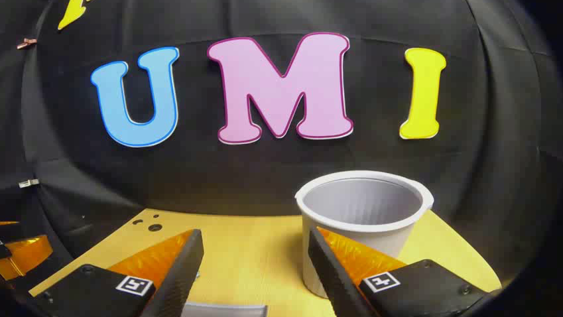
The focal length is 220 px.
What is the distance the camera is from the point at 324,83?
19.76 inches

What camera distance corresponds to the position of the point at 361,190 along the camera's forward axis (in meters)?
0.409

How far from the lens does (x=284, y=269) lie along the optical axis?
448mm

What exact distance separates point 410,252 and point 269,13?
2.650ft

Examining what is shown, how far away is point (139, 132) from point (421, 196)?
29.04 inches

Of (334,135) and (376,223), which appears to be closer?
(376,223)

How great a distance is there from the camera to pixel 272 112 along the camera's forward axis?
53.8 centimetres

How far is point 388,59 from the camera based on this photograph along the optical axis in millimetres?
462

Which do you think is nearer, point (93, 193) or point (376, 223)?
point (376, 223)

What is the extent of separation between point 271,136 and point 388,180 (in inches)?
12.85

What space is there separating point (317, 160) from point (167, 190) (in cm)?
50.8

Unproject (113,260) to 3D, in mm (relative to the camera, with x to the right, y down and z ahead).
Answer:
(-475, 370, 408)

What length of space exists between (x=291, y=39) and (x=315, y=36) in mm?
65

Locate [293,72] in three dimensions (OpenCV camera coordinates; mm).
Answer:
(36, -243, 494)

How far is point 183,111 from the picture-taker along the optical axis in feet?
1.775

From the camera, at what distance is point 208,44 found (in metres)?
0.471

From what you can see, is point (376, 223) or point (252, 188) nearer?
point (376, 223)

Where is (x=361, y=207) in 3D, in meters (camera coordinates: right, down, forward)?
(0.169, 0.119, 0.414)

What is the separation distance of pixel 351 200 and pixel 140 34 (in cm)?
77.0

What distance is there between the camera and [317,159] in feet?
1.921

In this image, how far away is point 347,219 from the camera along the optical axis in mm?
427
